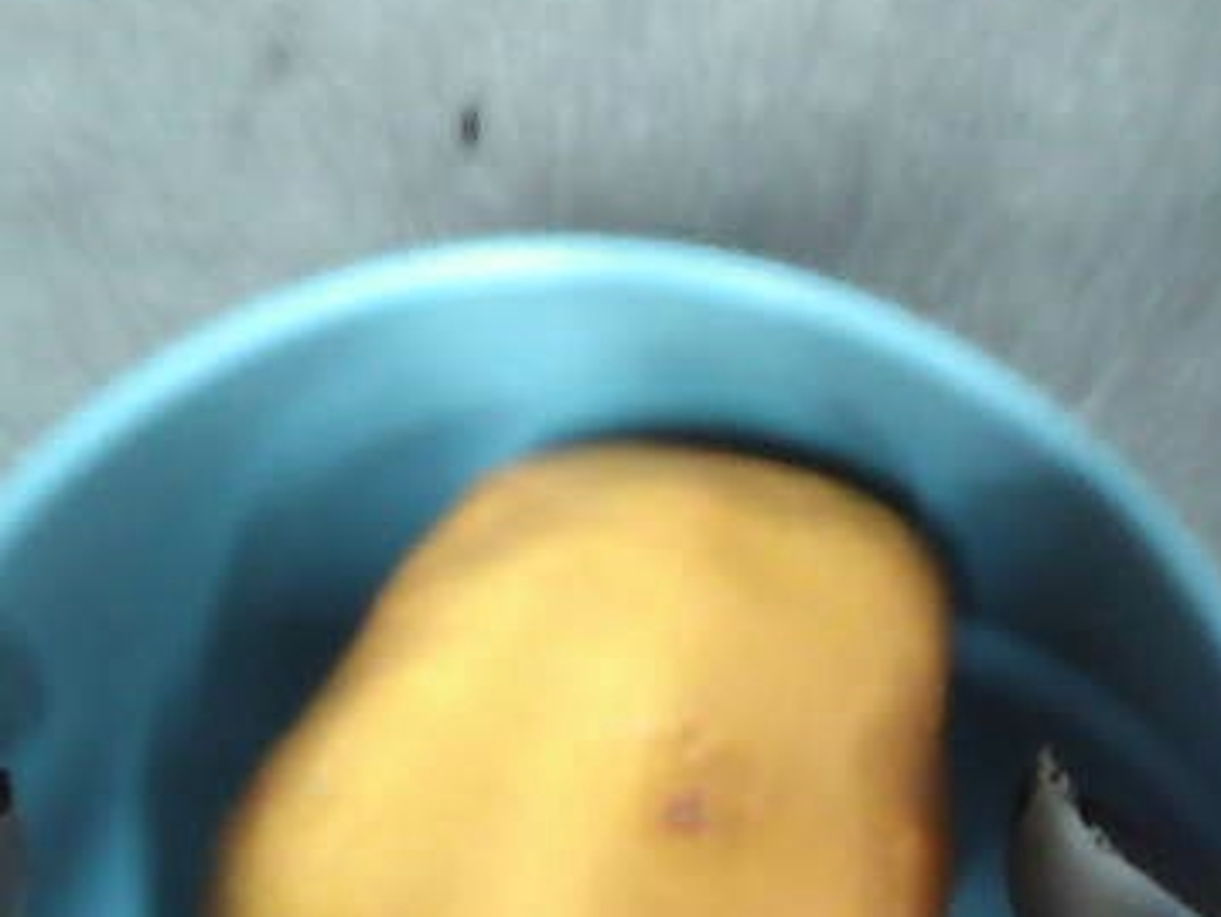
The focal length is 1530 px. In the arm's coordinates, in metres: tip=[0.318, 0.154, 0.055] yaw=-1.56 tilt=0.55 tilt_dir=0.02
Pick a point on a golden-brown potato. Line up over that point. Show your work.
Golden-brown potato: at (578, 867)
Where the gripper would land: (517, 813)
Gap right in the picture ≈ 0.005 m
Gap up in the picture ≈ -0.004 m
Picture right, in the arm's axes = (cos(yaw), sin(yaw)) = (cos(-1.56), sin(-1.56)) = (0.011, -1.000)
Picture up, in the arm's axes = (-sin(yaw), cos(yaw)) = (1.000, 0.011)
Move = gap right × picture right + gap up × picture up = 0.005 × (0.011, -1.000) + (-0.004) × (1.000, 0.011) = (-0.004, -0.005) m
Goal = tip + move = (0.318, 0.154) + (-0.004, -0.005) = (0.314, 0.149) m
Length of the move = √((-0.004)² + (-0.005)²) = 0.006 m
Lined up before moving (within 0.02 m)? 0.006 < 0.02, so yes
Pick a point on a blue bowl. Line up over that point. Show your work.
Blue bowl: at (86, 693)
Where the gripper would land: (517, 813)
Gap right in the picture ≈ -0.040 m
Gap up in the picture ≈ 0.010 m
Picture right, in the arm's axes = (cos(yaw), sin(yaw)) = (cos(-1.56), sin(-1.56)) = (0.011, -1.000)
Picture up, in the arm's axes = (-sin(yaw), cos(yaw)) = (1.000, 0.011)
Move = gap right × picture right + gap up × picture up = -0.040 × (0.011, -1.000) + 0.010 × (1.000, 0.011) = (0.010, 0.040) m
Goal = tip + move = (0.318, 0.154) + (0.010, 0.040) = (0.328, 0.194) m
Length of the move = √(0.010² + 0.040²) = 0.041 m
Lined up before moving (within 0.02 m)? 0.041 ≥ 0.02, so no
